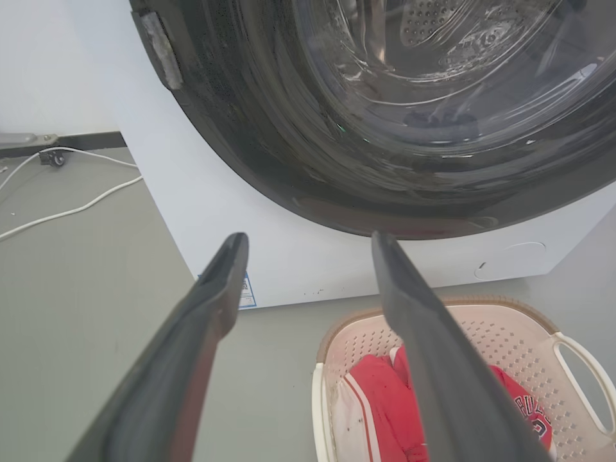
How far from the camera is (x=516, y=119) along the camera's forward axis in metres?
0.307

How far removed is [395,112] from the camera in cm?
30.6

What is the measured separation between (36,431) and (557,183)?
0.778 metres

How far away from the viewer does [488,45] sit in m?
0.292

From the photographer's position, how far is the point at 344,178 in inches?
12.32

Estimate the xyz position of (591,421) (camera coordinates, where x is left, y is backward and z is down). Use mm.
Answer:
(-309, -323, 209)

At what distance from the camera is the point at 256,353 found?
528 millimetres

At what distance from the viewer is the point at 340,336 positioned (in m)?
0.399

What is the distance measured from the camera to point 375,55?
287 millimetres

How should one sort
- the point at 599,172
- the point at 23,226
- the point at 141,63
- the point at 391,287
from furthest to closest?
the point at 23,226 > the point at 599,172 > the point at 141,63 > the point at 391,287

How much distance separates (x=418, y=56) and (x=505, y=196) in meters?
0.177

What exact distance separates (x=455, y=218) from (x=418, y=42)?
7.48 inches

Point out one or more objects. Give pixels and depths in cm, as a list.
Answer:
- basket [504,333]: 42.5 cm

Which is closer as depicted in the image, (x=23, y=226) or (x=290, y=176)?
(x=290, y=176)

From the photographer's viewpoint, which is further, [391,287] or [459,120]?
[459,120]

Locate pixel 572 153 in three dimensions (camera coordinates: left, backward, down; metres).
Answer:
(-0.268, -0.302, -0.079)

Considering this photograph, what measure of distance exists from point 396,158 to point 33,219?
0.897 meters

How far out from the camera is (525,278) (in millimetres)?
595
